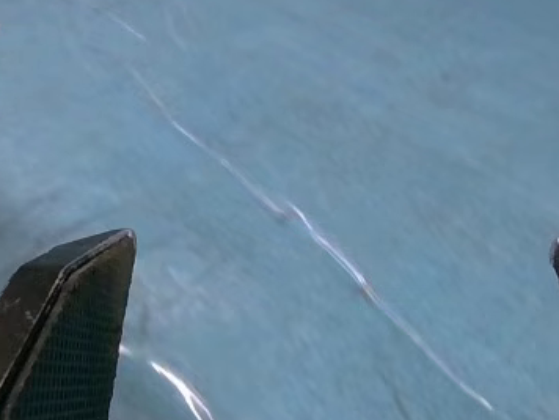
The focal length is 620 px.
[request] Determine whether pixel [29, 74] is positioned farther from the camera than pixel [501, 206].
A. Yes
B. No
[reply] A.
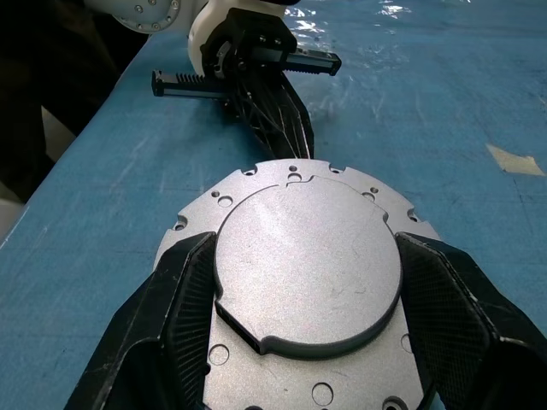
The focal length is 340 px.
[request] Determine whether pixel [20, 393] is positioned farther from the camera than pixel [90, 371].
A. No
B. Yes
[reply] B.
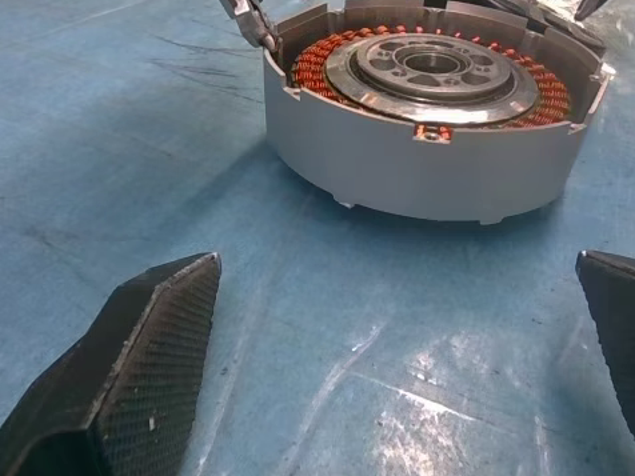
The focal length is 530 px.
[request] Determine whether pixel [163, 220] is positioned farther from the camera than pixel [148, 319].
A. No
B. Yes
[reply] B.
